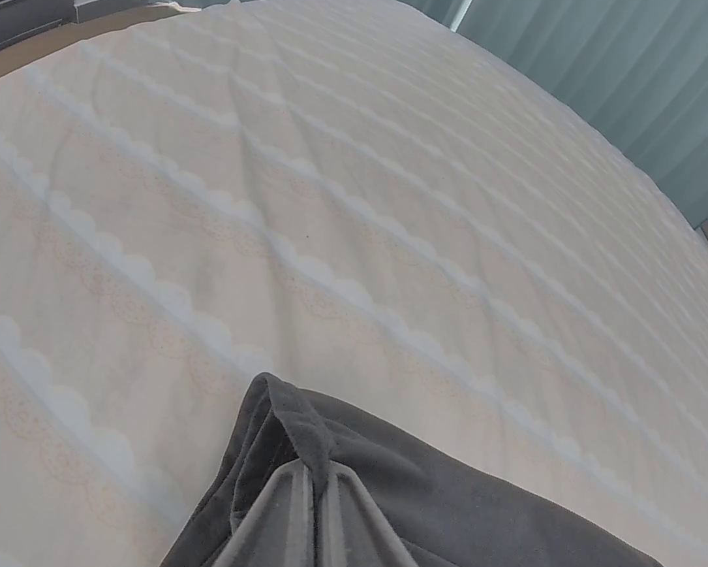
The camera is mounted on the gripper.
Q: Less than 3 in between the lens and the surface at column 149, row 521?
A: No
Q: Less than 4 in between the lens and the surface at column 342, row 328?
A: No
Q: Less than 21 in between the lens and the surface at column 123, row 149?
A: Yes
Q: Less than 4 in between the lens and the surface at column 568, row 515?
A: No
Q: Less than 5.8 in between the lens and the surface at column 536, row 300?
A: No
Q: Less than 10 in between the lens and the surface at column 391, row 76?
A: No
